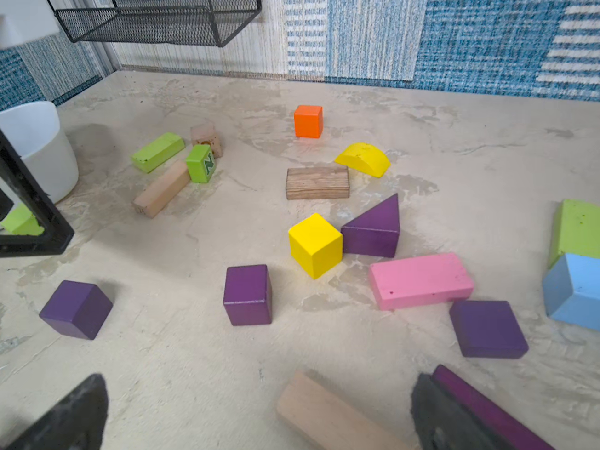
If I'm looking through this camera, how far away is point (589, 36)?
38.5 cm
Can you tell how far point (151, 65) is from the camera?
63.0 cm
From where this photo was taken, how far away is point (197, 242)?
28.0 cm
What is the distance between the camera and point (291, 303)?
23.6 cm
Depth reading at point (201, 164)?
32.0 cm
